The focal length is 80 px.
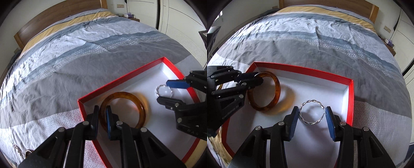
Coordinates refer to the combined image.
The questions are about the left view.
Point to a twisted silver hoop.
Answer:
(163, 91)

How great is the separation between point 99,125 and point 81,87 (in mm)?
89

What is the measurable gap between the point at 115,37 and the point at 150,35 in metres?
0.209

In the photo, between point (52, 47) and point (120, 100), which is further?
point (52, 47)

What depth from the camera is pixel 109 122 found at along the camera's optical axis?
0.259 ft

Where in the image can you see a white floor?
(142, 90)

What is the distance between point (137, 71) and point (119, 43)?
18.5cm

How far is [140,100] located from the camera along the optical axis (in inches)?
5.13

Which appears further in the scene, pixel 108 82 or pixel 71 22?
pixel 71 22

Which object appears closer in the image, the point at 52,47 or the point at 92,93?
the point at 92,93

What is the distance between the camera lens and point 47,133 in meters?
0.116

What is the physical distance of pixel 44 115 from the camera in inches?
5.48

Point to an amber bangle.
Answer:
(141, 109)

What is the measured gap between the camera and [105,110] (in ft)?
0.407

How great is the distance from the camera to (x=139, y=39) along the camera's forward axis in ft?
0.860

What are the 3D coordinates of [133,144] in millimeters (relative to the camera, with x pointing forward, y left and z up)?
(45, -23, -44)

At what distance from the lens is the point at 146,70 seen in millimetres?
133

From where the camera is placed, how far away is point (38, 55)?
1.169 feet

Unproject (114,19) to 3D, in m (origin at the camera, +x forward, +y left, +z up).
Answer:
(0.581, -0.118, 0.682)

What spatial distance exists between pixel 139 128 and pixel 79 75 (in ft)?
0.561

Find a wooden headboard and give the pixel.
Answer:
(51, 15)
